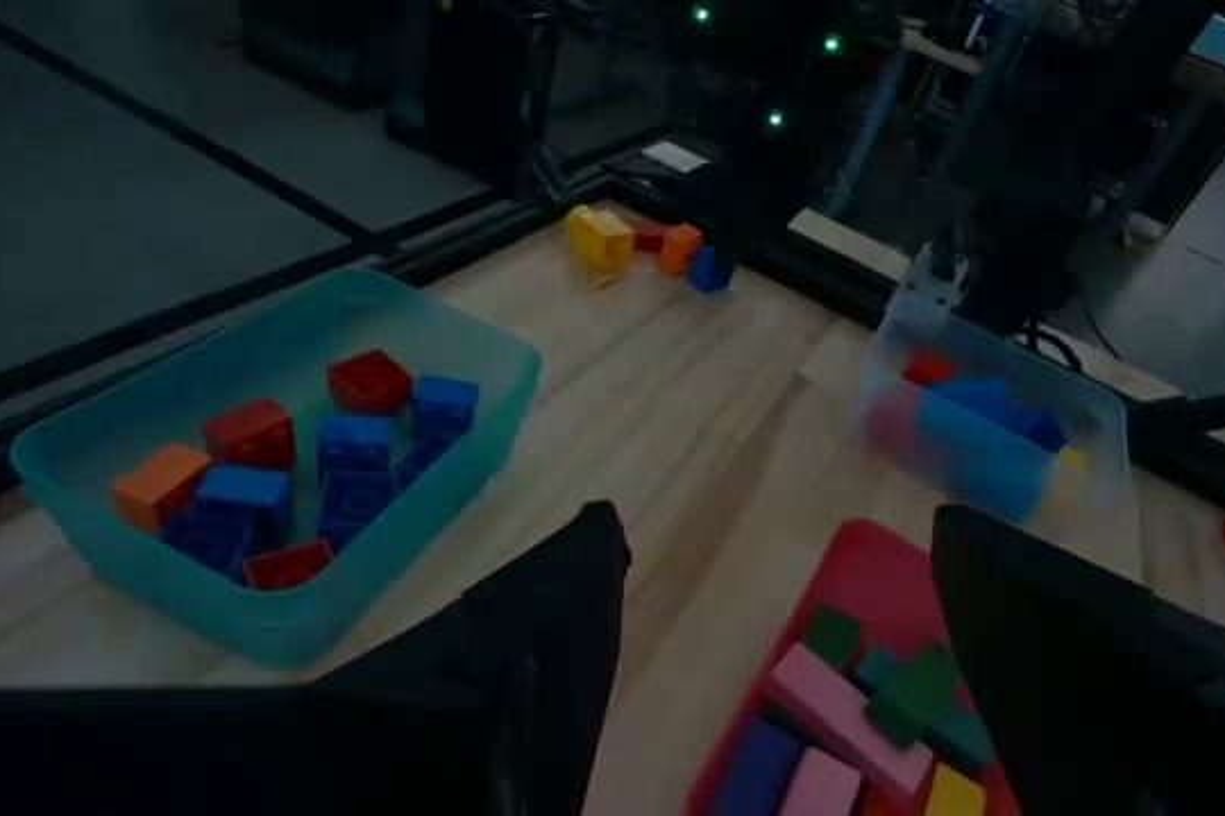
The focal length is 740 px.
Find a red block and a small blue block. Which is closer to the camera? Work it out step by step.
Red block: at (368, 384), depth ≈ 39.0 cm
Small blue block: at (359, 495), depth ≈ 33.7 cm
Depths: 33.7 < 39.0
Closer: small blue block
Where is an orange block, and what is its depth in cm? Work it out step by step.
Position in the image: (157, 486)
Opposite edges: (141, 463), (185, 505)
Apparent size = sqrt((185 - 141)^2 + (505 - 463)^2) = 61 px
True size ≈ 2.6 cm
Distance = focal length * true size / apparent size = 740 * 2.6 / 61 = 31.5 cm
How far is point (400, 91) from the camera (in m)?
2.423
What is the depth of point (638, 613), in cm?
36.4
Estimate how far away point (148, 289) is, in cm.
162.0
